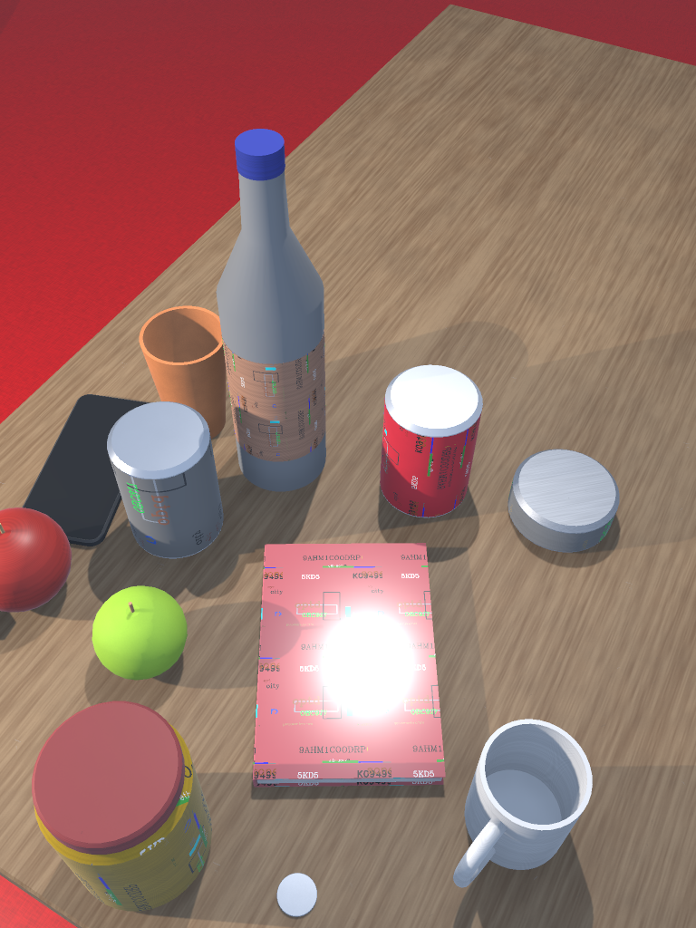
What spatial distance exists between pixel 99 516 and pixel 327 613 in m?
0.208

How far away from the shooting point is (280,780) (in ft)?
1.954

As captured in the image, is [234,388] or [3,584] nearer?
[3,584]

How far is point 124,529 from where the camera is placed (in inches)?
28.68

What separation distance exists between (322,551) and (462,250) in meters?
0.421

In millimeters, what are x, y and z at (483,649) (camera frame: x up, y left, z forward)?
(-137, -100, 664)

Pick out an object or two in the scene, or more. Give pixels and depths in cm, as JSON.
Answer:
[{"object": "book", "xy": [347, 668], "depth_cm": 63.8}, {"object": "can", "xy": [563, 500], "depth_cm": 70.8}]

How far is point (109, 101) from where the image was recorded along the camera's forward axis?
7.874 feet

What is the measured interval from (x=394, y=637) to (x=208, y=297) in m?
0.428

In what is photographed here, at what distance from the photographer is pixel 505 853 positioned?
549 mm

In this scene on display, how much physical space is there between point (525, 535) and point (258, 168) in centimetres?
35.6

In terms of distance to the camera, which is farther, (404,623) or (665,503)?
(665,503)

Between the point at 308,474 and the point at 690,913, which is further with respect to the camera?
the point at 308,474

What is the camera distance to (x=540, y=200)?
1.020 metres

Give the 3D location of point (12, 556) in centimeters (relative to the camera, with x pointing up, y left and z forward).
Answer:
(-6.5, 23.7, 63.1)

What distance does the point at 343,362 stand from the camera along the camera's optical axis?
85.3 cm

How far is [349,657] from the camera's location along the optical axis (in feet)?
2.110

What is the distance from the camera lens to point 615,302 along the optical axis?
0.911 m
